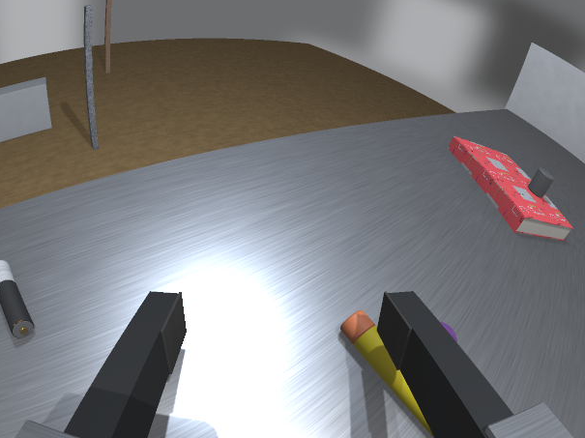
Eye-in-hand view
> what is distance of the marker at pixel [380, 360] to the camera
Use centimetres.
Approximately 14.1 centimetres.
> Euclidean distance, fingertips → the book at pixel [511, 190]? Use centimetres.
roughly 36.5 centimetres
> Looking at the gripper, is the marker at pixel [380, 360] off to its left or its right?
Right, as far as I can tell.
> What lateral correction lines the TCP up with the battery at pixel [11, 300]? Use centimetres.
For the battery at pixel [11, 300]: 14.5 centimetres left.
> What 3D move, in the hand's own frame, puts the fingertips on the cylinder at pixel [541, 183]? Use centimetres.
38.4 centimetres right, 3.5 centimetres up and 19.5 centimetres forward, relative to the hand.
